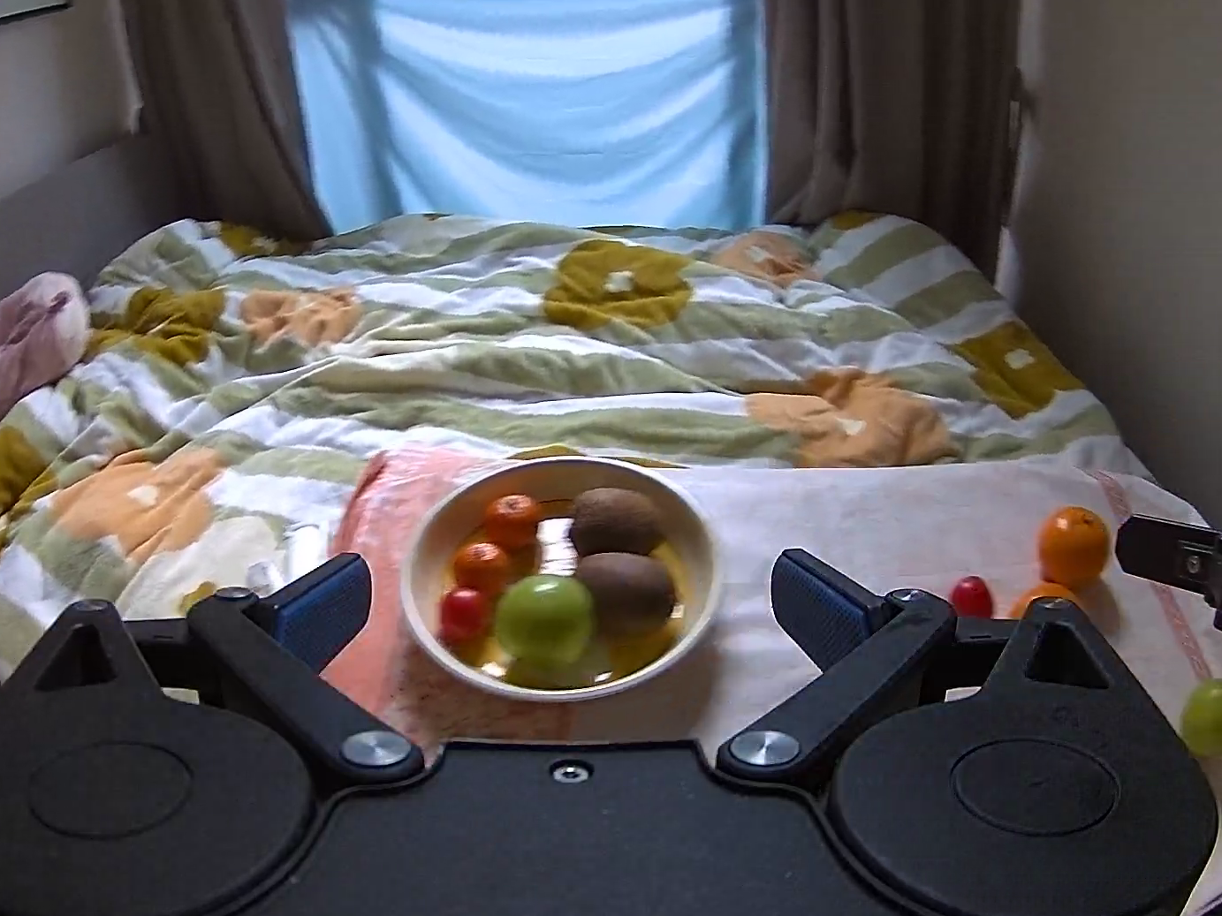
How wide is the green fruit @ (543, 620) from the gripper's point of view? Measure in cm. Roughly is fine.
5

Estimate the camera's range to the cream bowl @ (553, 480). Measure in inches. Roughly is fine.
19

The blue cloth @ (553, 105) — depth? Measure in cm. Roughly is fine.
149

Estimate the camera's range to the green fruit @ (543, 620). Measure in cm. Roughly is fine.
34

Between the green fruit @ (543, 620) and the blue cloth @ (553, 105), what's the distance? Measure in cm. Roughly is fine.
143

